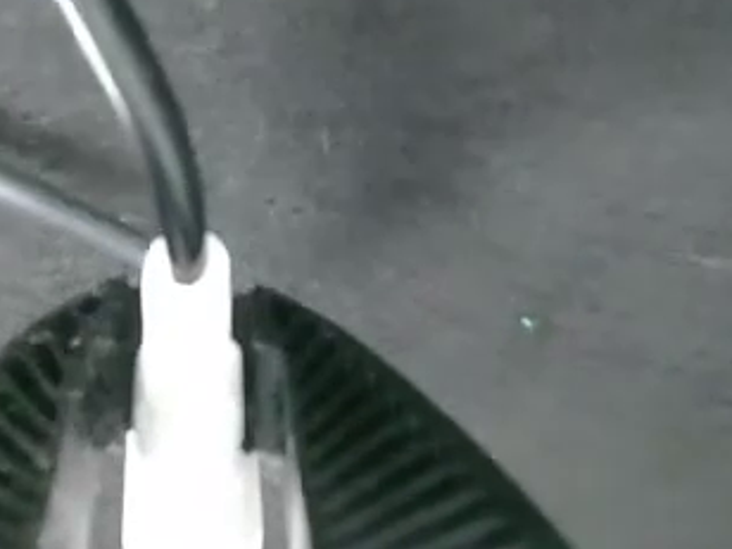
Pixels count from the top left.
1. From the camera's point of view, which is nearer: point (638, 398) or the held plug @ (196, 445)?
The held plug @ (196, 445).
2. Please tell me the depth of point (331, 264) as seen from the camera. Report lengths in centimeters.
15.0 cm.
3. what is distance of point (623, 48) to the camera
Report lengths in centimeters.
12.0 cm.
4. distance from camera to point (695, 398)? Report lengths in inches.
6.7 in.
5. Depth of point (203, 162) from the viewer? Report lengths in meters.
0.135 m.
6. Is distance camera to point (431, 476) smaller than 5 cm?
No.
